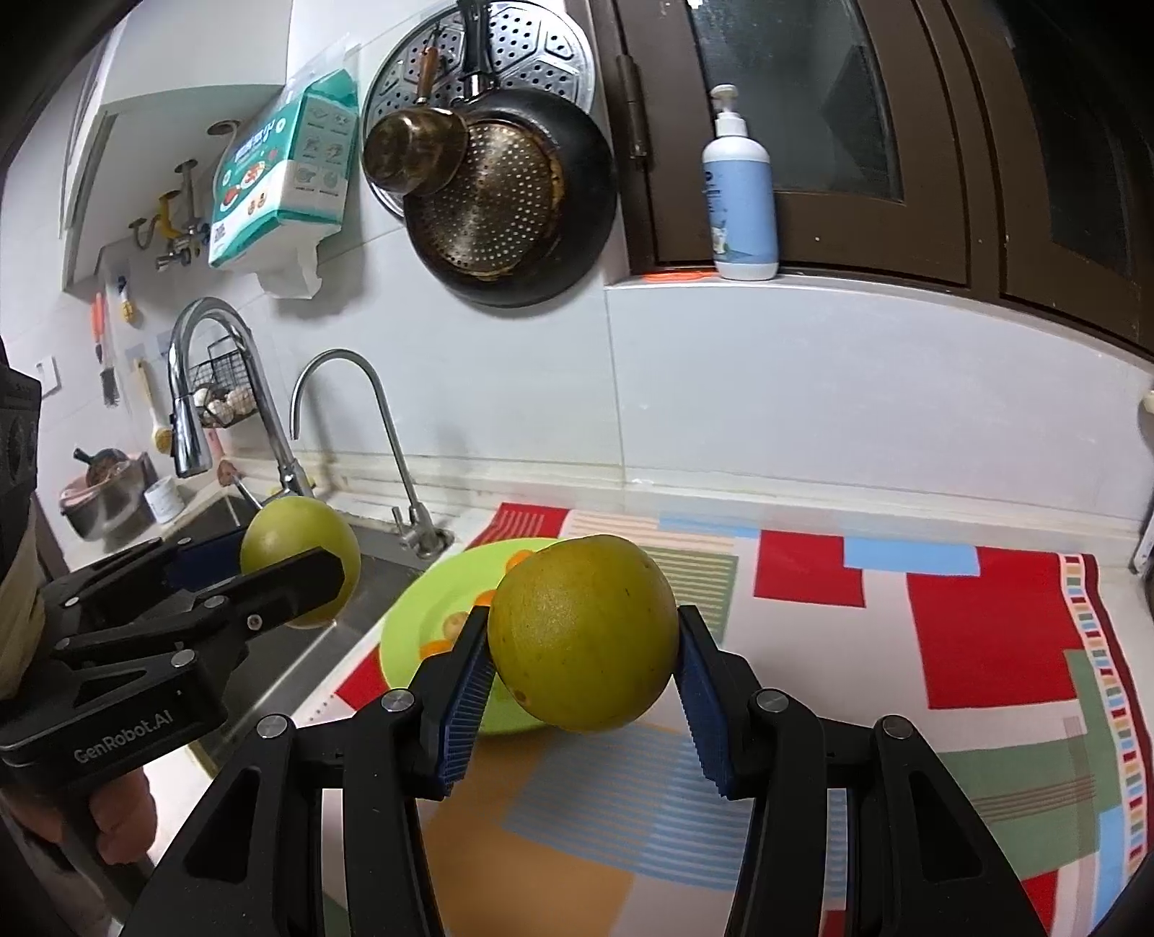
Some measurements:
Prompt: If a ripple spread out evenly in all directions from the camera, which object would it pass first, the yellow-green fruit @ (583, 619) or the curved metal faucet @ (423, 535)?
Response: The yellow-green fruit

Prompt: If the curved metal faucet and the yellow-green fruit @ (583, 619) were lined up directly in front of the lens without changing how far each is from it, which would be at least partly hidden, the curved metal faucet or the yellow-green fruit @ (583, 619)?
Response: The curved metal faucet

